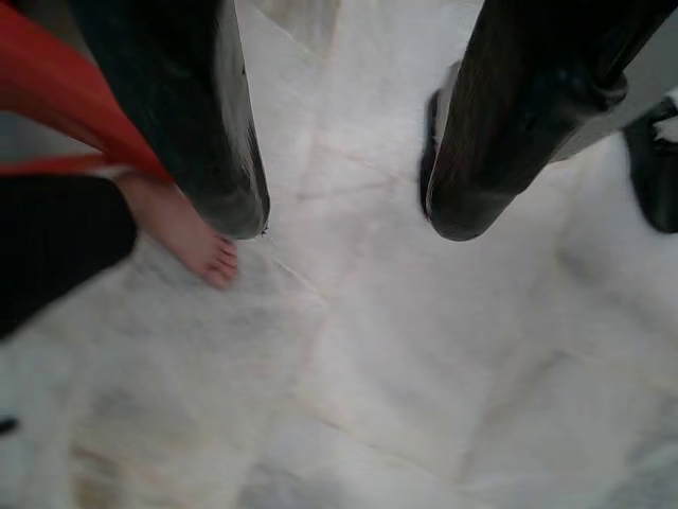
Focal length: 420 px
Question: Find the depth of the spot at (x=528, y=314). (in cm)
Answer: 57.6

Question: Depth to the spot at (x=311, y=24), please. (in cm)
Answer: 62.1

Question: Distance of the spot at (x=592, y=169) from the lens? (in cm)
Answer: 57.6

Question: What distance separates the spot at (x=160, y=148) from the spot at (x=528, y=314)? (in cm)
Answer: 59.1

